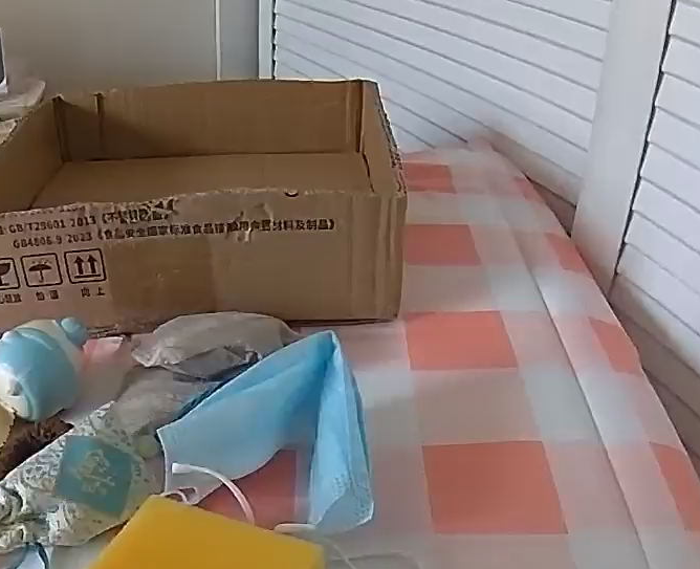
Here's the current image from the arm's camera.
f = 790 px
Which is the far one, the surface at (419, 118) or the surface at (156, 551)?
The surface at (419, 118)

What is the Euclidean distance between the surface at (402, 88) and the surface at (548, 241)?
About 36.2 cm

How far are the surface at (660, 110) and the surface at (222, 223) from each other?
About 28.1 cm

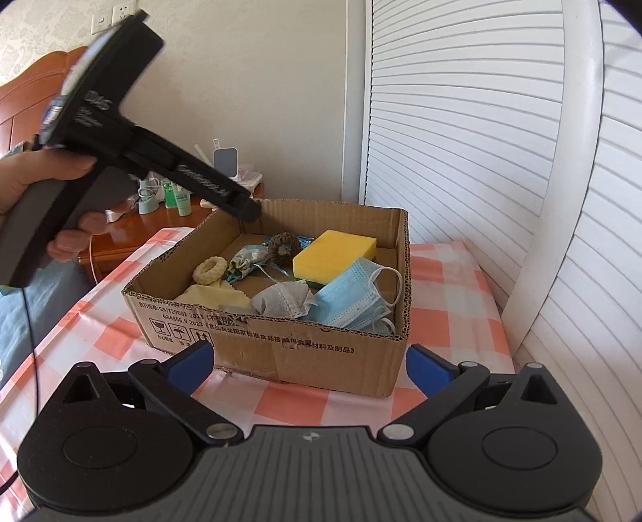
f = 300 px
Which is the far one, the surface at (354, 310) or the surface at (170, 115)?
The surface at (170, 115)

What is the Euclidean distance between the surface at (261, 279) and the surface at (75, 168)?
About 24.4 cm

How far are the surface at (218, 266) and the surface at (354, 310) from each other?
About 17.2 cm

